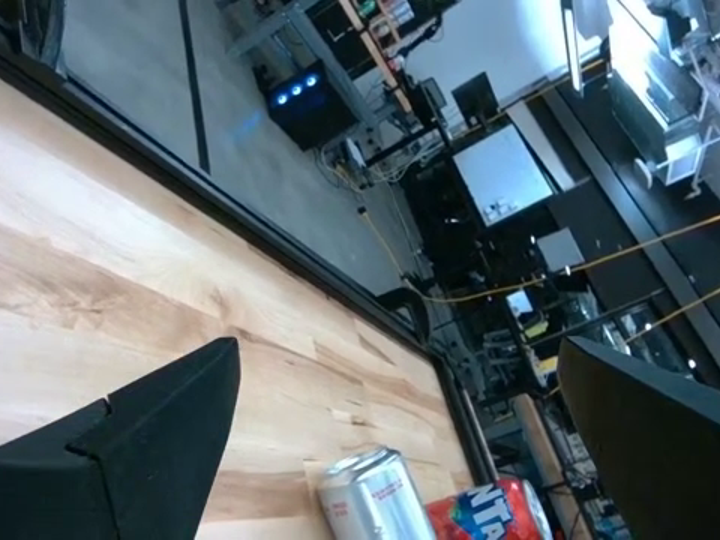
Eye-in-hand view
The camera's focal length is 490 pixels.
1. In this photo, does the spot at pixel (620, 126) lie less than 9 m from the point the shot was taken from?
yes
2. Need depth of the spot at pixel (5, 60) from the camera. Answer in meters. Number only.
0.24
3. Please determine whether the spot at pixel (161, 47) is closer to the camera than the spot at pixel (681, 104).
yes
4. Guess how far the spot at pixel (633, 390) is from the lens. Answer in meters. Number only.
0.08
5. How far off is the spot at pixel (554, 471) from whoever took this picture (meters)? Number only.
2.03
6. How far would I have to move to get from the spot at pixel (161, 47) to the spot at pixel (554, 471) in a straight line (meters)? Number only.
2.38
7. What depth does the camera see the spot at pixel (204, 38) at (meters)? Number only.
2.38
